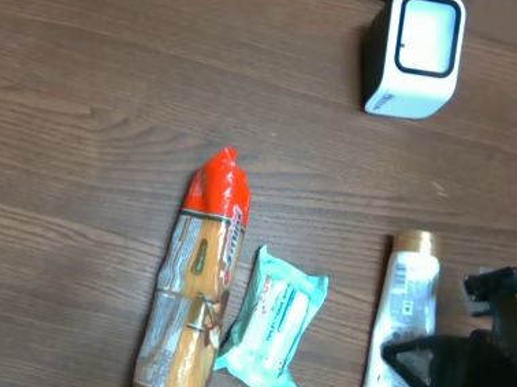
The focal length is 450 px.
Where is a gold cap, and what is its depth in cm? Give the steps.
Location: (413, 239)
Opposite edges: (394, 238), (438, 245)
Size in the image = √((438 − 394)² + (245 − 238)²) = 45 px
Real size ≈ 4.6 cm
Depth = focal length × real size / size in the image = 450 × 4.6 / 45 = 46.0 cm
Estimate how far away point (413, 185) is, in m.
0.522
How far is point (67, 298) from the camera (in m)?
0.424
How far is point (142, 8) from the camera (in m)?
0.507
